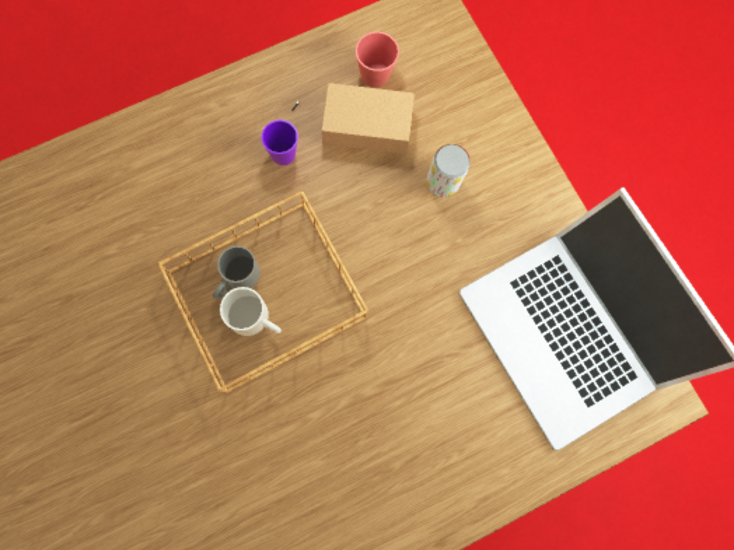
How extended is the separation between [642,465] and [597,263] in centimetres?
95.1

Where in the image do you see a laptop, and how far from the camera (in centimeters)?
[596, 321], 133.7 centimeters

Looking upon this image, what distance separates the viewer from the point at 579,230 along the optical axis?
4.291 ft

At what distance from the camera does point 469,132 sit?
1.417m

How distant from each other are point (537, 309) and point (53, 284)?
0.905m

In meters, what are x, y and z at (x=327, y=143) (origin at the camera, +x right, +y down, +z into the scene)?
(-0.079, -0.261, 1.392)

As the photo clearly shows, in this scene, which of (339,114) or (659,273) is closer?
(659,273)

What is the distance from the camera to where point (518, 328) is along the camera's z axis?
1.330m

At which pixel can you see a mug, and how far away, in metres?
(245,312), 1.324 metres

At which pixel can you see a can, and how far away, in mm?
[447, 170], 1270 mm

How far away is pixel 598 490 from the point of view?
1.994m

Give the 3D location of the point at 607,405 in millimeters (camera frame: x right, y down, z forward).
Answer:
(433, 233, 1309)

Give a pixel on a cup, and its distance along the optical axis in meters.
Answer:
[280, 142], 1.386 meters

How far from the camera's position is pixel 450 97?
1430mm

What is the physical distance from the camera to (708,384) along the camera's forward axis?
2.062 meters

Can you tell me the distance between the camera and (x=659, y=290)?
1212 mm

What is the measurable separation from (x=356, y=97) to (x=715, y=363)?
0.779 metres

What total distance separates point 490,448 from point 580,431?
163mm

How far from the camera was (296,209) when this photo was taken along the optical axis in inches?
53.79

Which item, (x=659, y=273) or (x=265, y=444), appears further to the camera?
(x=265, y=444)
